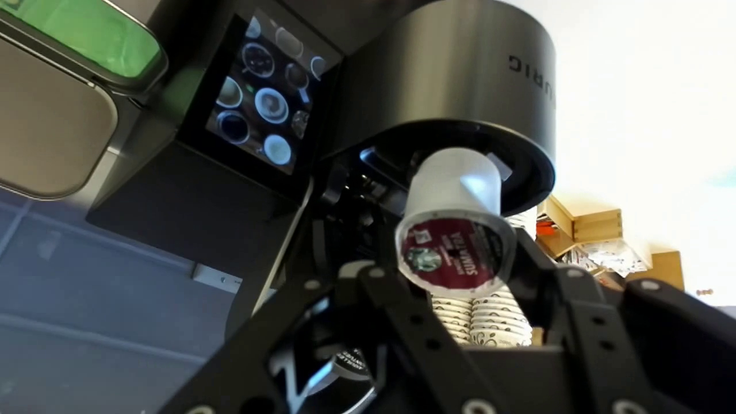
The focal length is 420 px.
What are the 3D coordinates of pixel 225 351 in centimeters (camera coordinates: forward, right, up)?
(9.1, -3.1, -3.1)

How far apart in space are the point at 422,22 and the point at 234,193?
0.151 meters

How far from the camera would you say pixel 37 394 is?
436 millimetres

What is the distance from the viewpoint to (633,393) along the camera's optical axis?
0.072m

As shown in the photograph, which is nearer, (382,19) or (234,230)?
(234,230)

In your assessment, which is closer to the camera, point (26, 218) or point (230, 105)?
point (230, 105)

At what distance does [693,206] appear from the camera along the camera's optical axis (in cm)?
75.4

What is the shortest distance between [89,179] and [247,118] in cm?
22.3

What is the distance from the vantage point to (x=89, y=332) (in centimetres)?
46.9

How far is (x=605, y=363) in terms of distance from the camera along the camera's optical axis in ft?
0.263

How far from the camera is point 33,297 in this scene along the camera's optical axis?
0.444 meters

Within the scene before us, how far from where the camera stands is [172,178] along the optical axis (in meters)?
0.249

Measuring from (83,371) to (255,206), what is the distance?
14.06 inches

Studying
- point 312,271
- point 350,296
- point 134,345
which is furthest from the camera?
point 134,345

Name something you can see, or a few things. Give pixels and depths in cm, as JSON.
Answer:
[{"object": "coffee pod", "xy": [451, 190], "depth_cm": 16.1}]

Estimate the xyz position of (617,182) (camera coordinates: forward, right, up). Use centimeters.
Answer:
(73.5, 42.9, 4.5)

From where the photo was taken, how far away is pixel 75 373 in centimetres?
45.7

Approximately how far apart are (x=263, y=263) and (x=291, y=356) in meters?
0.163
